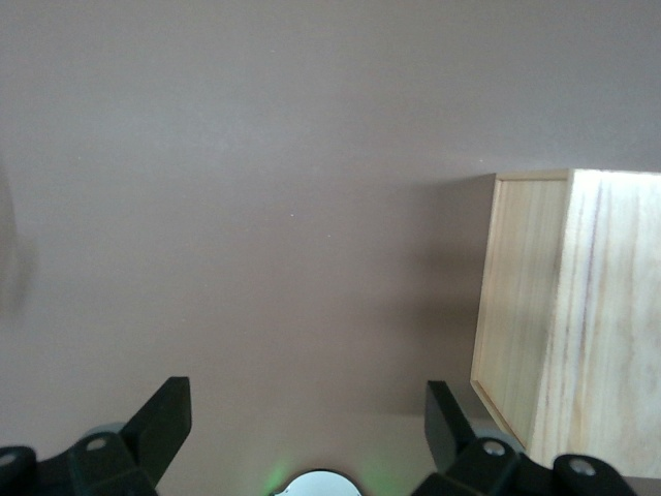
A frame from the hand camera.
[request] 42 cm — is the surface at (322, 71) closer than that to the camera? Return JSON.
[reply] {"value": false}
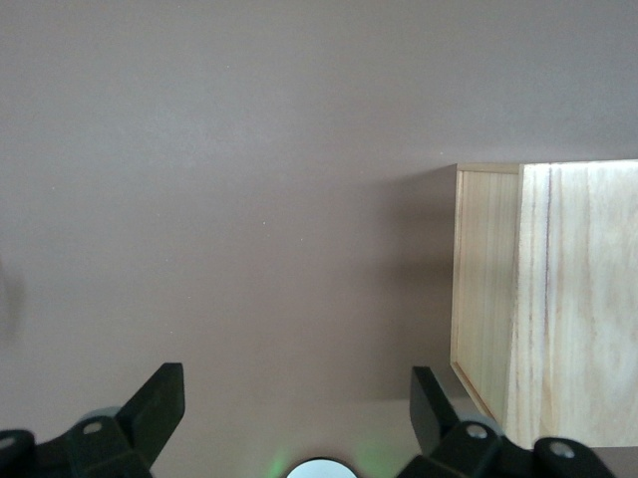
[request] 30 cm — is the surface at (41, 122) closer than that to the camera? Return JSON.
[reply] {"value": false}
